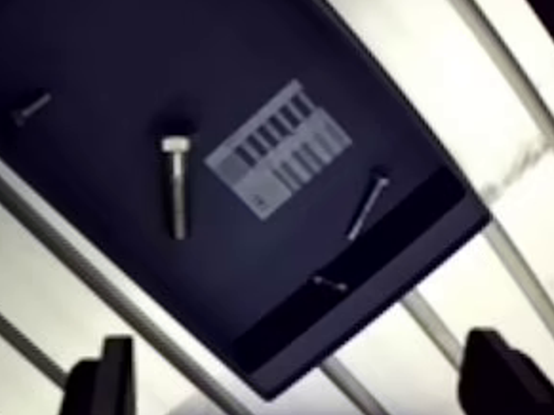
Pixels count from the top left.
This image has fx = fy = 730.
<question>Can you measure the tray seen at (77, 21) to the label seen at (278, 149)? Tell me briefly.</question>
<answer>0.096 m</answer>
<question>How wide must the gripper open to fit around the label? Tell me briefly.</question>
<answer>It's about 0.051 m across.</answer>
